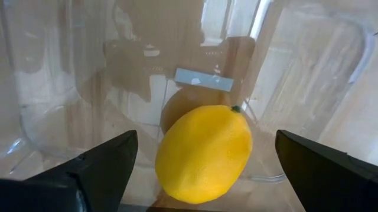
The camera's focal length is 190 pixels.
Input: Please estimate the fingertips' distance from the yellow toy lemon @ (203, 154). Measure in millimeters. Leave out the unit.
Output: 12
